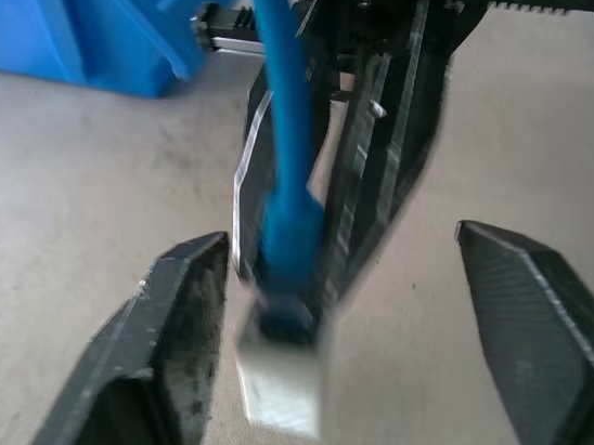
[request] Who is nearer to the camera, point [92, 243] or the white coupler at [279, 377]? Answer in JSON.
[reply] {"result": "white coupler at [279, 377]"}
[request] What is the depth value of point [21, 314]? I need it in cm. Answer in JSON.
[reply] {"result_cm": 13.8}
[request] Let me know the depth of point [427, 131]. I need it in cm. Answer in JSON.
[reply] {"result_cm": 8.9}
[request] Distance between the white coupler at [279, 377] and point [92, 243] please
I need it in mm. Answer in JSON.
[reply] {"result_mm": 106}
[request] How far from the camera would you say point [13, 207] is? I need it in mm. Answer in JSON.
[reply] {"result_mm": 166}
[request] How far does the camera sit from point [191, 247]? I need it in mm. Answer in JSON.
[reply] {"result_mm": 88}
